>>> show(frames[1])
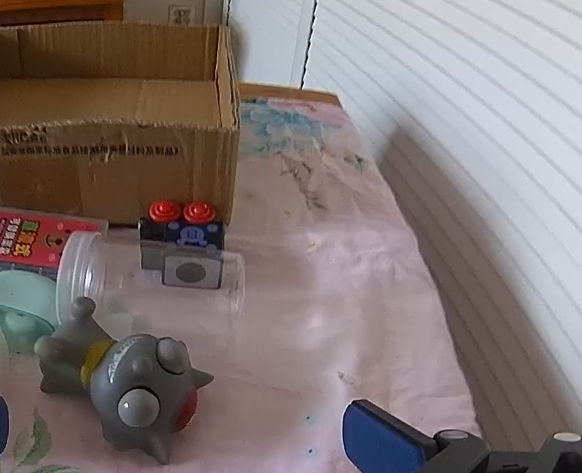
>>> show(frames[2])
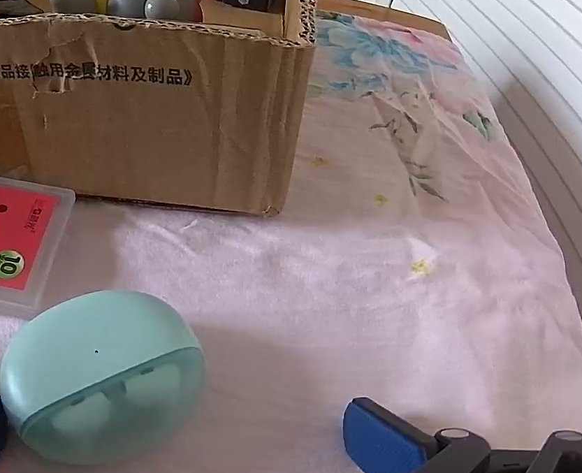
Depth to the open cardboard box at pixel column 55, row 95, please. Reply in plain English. Looks like 155 millimeters.
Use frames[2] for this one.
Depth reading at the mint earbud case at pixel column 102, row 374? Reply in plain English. Its depth is about 114 millimeters.
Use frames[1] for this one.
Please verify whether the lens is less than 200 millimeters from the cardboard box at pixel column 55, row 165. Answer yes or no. no
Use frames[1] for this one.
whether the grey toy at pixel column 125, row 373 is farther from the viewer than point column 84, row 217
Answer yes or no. no
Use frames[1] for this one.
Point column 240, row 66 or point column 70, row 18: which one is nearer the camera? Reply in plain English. Point column 70, row 18 is closer.
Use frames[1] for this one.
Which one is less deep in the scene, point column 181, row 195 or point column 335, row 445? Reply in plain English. That would be point column 335, row 445.
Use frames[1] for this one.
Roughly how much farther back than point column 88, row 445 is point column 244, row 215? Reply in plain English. Looks like 157 millimeters.
